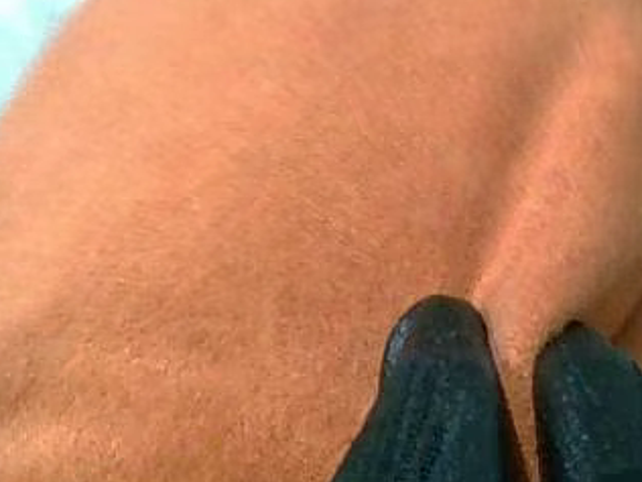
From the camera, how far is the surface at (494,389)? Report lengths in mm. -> 78 millimetres
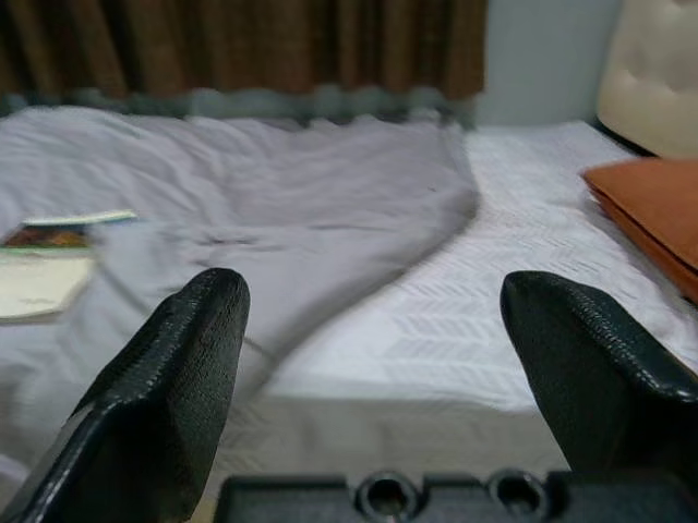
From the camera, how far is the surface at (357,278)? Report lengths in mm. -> 565 millimetres
